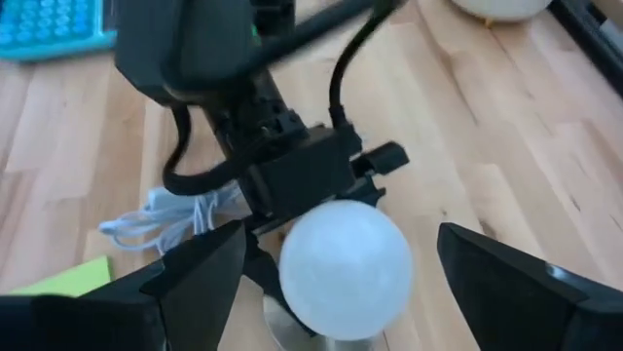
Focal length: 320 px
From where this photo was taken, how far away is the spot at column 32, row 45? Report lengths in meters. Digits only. 0.338
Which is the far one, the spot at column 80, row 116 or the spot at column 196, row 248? spot at column 80, row 116
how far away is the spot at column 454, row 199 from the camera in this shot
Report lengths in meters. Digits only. 0.292
